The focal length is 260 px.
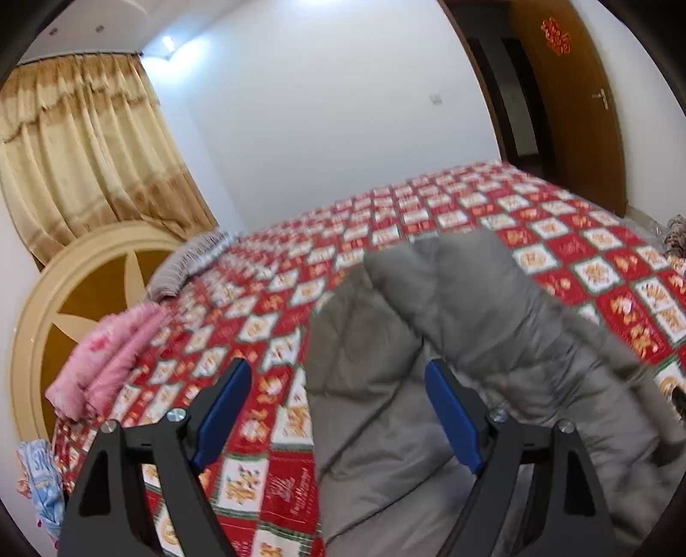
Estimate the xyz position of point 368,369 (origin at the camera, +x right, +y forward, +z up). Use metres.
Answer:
(0.023, 0.174, -0.053)

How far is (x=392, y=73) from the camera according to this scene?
1.480 m

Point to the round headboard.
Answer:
[39,326]

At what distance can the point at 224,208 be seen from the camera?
2138 millimetres

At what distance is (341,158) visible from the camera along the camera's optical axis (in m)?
1.956

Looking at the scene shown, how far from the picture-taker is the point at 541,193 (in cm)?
54.3

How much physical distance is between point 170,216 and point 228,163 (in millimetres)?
917

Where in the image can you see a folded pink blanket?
[107, 351]

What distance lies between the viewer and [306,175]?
6.798ft

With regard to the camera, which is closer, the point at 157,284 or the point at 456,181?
the point at 456,181

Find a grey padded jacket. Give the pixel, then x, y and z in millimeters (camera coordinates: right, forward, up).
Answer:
(429,321), at (56, 149, -18)

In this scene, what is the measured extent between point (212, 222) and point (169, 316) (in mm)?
1217

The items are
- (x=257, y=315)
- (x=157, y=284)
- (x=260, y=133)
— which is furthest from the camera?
(x=260, y=133)

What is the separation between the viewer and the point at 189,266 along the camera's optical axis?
3.928 feet

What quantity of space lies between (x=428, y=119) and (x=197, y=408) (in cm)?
224.2

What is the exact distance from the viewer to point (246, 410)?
353 mm

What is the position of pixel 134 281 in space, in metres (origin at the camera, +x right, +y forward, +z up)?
(-1.112, 1.148, 0.055)

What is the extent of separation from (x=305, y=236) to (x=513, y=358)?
2.952 feet

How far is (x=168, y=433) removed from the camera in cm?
5.9

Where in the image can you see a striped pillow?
(190, 258)

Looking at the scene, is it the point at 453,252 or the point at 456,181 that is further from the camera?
the point at 456,181
